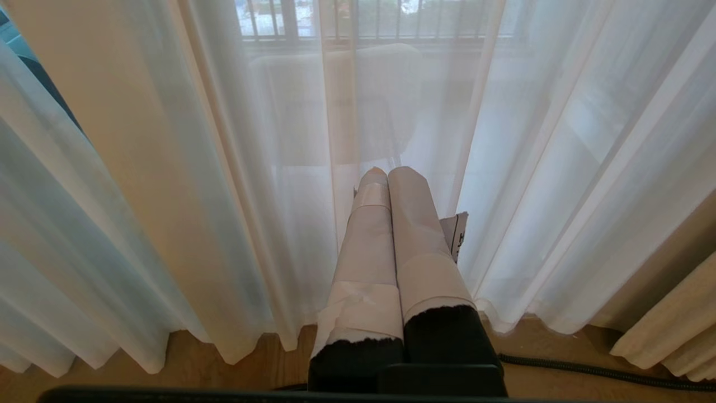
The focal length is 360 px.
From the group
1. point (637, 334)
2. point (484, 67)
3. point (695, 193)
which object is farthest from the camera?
point (637, 334)

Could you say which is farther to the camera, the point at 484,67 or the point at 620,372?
the point at 620,372

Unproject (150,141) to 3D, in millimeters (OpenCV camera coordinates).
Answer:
(-350, -108, 600)

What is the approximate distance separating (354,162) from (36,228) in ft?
2.290

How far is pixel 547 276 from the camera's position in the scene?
0.994 m

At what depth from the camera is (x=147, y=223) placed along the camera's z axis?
69.7 cm

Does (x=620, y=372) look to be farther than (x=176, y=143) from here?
Yes

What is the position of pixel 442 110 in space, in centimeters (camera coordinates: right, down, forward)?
(14.2, -16.5, 62.2)

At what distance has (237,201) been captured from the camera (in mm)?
711

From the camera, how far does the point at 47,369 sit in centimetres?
111.7

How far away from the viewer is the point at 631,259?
968 mm

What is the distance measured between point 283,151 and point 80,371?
1.082 meters

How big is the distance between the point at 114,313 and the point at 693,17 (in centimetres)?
142.5

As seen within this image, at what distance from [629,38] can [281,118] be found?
599 mm

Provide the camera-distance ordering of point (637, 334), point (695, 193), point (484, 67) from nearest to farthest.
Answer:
point (484, 67), point (695, 193), point (637, 334)

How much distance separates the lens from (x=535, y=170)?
0.683 m

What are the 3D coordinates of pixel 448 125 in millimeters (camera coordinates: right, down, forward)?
(155, -142, 631)

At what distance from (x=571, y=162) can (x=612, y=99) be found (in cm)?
14.6

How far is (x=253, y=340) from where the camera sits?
1.182 meters

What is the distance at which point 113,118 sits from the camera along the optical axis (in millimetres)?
548

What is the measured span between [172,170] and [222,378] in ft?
2.660

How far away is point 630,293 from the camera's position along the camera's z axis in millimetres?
1143
